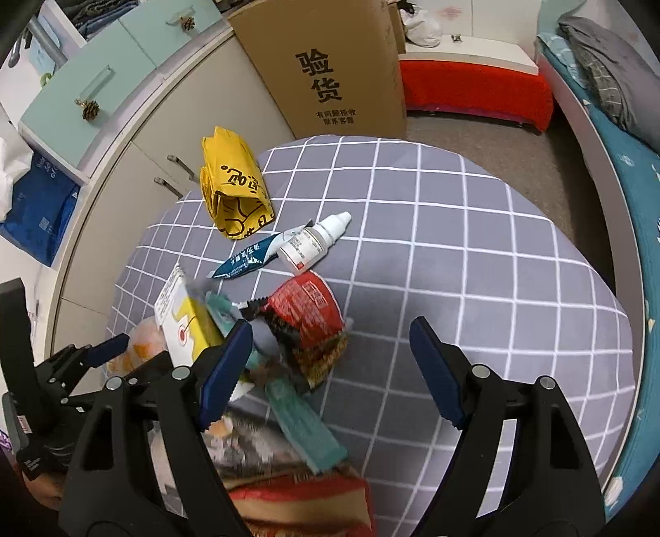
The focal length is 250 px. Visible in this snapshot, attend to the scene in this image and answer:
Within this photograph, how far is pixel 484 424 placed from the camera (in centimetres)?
4.8

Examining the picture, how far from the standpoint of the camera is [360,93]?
2.428 feet

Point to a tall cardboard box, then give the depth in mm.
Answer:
[330, 71], 670 mm

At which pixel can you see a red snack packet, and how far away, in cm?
[309, 318], 14.3 cm

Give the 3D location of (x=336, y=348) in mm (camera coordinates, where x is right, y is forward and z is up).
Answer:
(2, 140, -53)

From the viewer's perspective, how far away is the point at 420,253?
168 millimetres

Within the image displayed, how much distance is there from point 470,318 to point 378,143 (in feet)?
0.550

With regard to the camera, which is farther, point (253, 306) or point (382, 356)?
point (253, 306)

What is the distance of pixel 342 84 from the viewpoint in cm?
71.5

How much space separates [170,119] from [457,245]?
26.97 inches

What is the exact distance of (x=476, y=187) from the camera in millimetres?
173

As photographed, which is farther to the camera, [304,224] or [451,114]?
[451,114]

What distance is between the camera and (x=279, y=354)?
0.170 meters

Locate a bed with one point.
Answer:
[618, 165]

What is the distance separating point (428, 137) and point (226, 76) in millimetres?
927

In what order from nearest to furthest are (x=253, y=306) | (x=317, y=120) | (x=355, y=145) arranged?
1. (x=253, y=306)
2. (x=355, y=145)
3. (x=317, y=120)

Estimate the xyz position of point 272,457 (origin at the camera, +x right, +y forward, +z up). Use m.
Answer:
(-0.040, 0.125, -0.134)

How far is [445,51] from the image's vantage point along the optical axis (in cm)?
76.2

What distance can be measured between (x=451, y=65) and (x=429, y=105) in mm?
260

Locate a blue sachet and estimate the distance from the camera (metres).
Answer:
(247, 258), 0.197 metres

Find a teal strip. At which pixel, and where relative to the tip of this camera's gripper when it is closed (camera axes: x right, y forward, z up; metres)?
(300, 416), offset (-0.021, 0.007, -0.065)

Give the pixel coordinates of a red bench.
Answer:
(475, 90)

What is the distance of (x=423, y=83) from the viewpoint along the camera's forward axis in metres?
0.910
